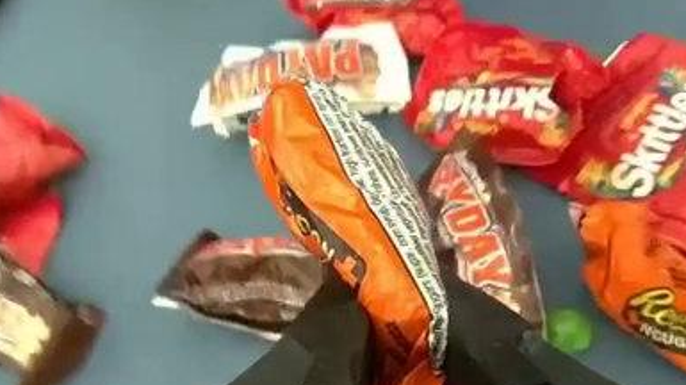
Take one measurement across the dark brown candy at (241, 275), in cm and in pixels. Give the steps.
True size ≈ 3.2 cm
Endpoints: (228, 323), (252, 238)
Apparent size = sqrt((252 - 228)^2 + (323 - 238)^2) = 88 px
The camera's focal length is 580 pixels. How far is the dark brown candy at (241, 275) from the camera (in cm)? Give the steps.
Distance from the camera = focal length * true size / apparent size = 580 * 3.2 / 88 = 21.1 cm
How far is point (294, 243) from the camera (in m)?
0.208
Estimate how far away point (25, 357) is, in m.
0.220
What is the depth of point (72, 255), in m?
0.264
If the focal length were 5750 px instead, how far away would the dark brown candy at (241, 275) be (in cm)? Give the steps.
Distance from the camera = focal length * true size / apparent size = 5750 * 3.2 / 88 = 209.1 cm
